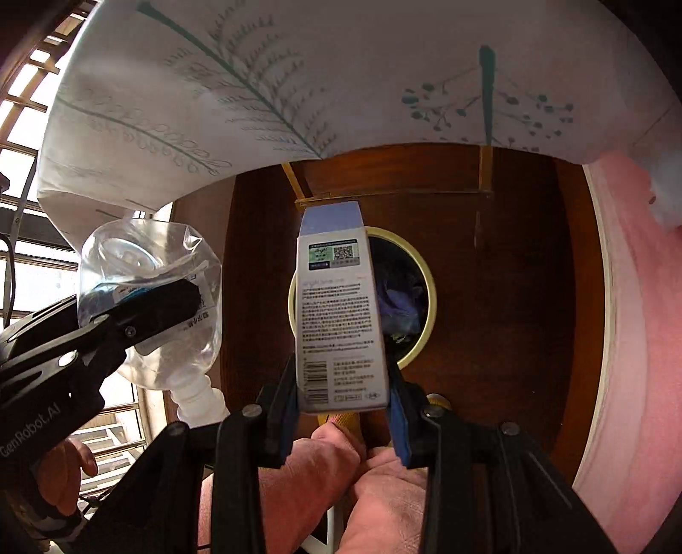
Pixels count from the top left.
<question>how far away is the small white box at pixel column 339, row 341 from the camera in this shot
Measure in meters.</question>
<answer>0.103 meters</answer>
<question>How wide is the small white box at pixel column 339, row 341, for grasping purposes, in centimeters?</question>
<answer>3.5 centimeters</answer>
